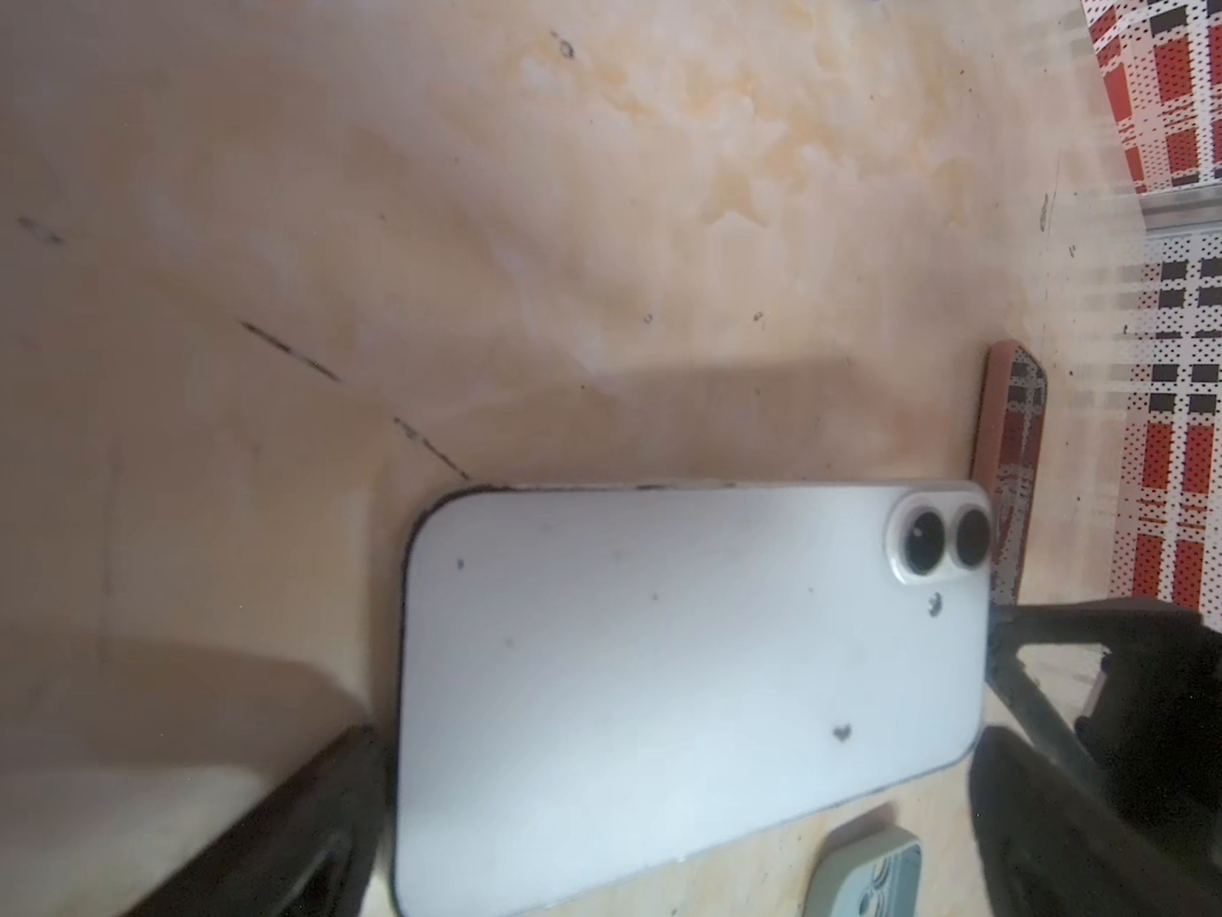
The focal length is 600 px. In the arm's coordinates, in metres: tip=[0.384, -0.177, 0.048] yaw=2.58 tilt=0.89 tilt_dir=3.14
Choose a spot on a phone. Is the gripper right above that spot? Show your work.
Phone: at (686, 664)
Where the gripper would land: (589, 720)
Error right in the image ≈ 0.019 m
Error up in the image ≈ 0.005 m
Image right, in the arm's axes = (cos(yaw), sin(yaw)) = (cos(2.58), sin(2.58)) = (-0.846, 0.533)
Image up, in the arm's axes = (-sin(yaw), cos(yaw)) = (-0.533, -0.846)
Move = error right · image right + error up · image up = 0.019 · (-0.846, 0.533) + 0.005 · (-0.533, -0.846) = (-0.019, 0.006) m
Target = tip + move = (0.384, -0.177) + (-0.019, 0.006) = (0.365, -0.171) m
Distance to move = √((-0.019)² + 0.006²) = 0.01992 m
Lined up (within 0.02 m)? 0.01992 < 0.02, so yes
